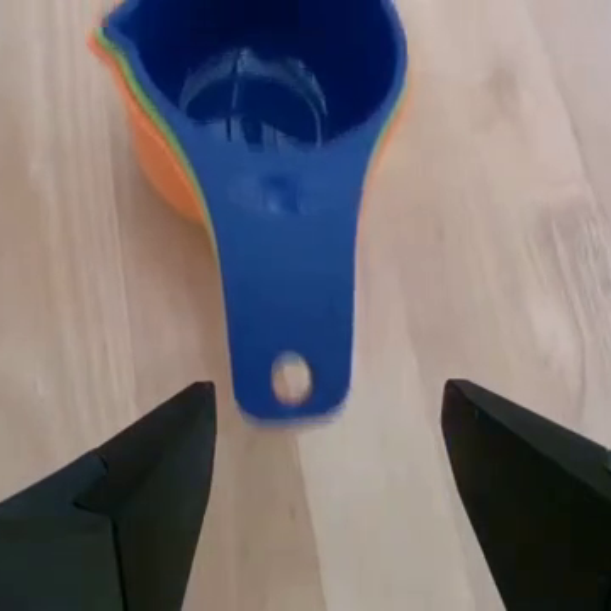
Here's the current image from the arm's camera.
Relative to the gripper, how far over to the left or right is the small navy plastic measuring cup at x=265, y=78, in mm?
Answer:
Left by 13 millimetres.
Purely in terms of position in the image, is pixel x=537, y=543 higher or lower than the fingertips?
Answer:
Lower.
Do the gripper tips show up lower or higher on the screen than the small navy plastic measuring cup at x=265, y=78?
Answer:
Lower.
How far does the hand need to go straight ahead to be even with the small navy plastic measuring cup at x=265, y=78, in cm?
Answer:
8.8 centimetres.
